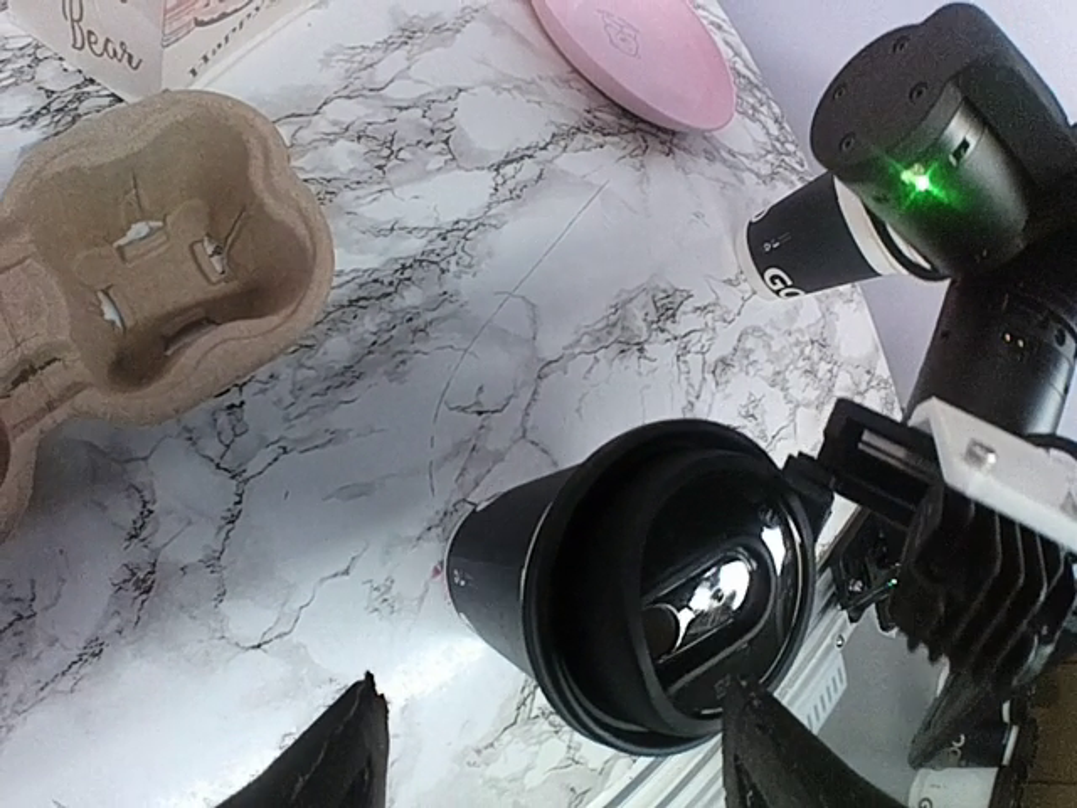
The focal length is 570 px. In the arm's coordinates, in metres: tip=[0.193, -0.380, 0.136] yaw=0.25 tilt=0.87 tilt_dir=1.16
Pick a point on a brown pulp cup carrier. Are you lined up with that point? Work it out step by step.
Brown pulp cup carrier: pixel (165, 244)
Where the gripper would land if it went straight down: (353, 621)
Offset right in the picture ≈ -0.085 m
Offset up in the picture ≈ 0.134 m
Picture right, in the arm's axes = (cos(yaw), sin(yaw)) = (cos(0.25), sin(0.25)) = (0.969, 0.247)
Picture up, in the arm's axes = (-sin(yaw), cos(yaw)) = (-0.247, 0.969)
Move = offset right × picture right + offset up × picture up = -0.085 × (0.969, 0.247) + 0.134 × (-0.247, 0.969) = (-0.115, 0.109) m
New position = tip + move = (0.193, -0.380) + (-0.115, 0.109) = (0.078, -0.271) m
Length of the move = √((-0.115)² + 0.109²) = 0.158 m
Lined up (within 0.02 m)? 0.158 ≥ 0.02, so no
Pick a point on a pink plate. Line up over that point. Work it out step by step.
Pink plate: pixel (648, 51)
Where the gripper would land if it went straight down: (353, 621)
Offset right in the picture ≈ 0.183 m
Offset up in the picture ≈ 0.385 m
Picture right, in the arm's axes = (cos(yaw), sin(yaw)) = (cos(0.25), sin(0.25)) = (0.969, 0.247)
Picture up, in the arm's axes = (-sin(yaw), cos(yaw)) = (-0.247, 0.969)
Move = offset right × picture right + offset up × picture up = 0.183 × (0.969, 0.247) + 0.385 × (-0.247, 0.969) = (0.082, 0.418) m
New position = tip + move = (0.193, -0.380) + (0.082, 0.418) = (0.275, 0.038) m
Length of the move = √(0.082² + 0.418²) = 0.426 m
Already lined up (within 0.02 m)? 0.426 ≥ 0.02, so no
